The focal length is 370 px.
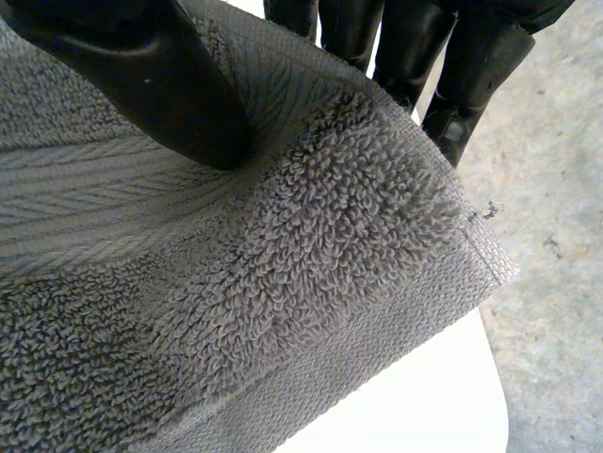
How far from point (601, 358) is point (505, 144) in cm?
27.8

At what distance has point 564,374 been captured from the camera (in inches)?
18.28

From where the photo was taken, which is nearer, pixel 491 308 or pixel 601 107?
pixel 601 107

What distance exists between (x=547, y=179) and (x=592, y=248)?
0.092 meters

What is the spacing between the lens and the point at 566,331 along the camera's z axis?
0.454 metres

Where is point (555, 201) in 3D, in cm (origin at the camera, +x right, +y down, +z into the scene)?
(30.4, -2.6, 43.5)

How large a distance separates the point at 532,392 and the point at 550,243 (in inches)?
8.10

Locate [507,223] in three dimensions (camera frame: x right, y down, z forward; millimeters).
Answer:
(267, 0, 471)

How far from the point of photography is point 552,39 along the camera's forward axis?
0.408m

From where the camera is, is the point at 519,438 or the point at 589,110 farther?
the point at 519,438

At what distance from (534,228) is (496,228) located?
0.141ft

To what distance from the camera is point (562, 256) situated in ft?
1.448

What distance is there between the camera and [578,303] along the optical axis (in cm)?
44.1

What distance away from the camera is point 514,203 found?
18.16 inches

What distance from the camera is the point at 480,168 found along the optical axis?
0.477m

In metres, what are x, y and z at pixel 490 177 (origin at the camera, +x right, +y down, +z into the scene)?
(0.246, -0.058, 0.473)

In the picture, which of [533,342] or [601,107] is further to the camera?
[533,342]

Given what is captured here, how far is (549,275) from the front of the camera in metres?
0.453

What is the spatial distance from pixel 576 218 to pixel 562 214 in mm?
14

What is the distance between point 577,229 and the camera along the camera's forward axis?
428mm

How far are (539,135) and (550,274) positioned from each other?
0.169 meters
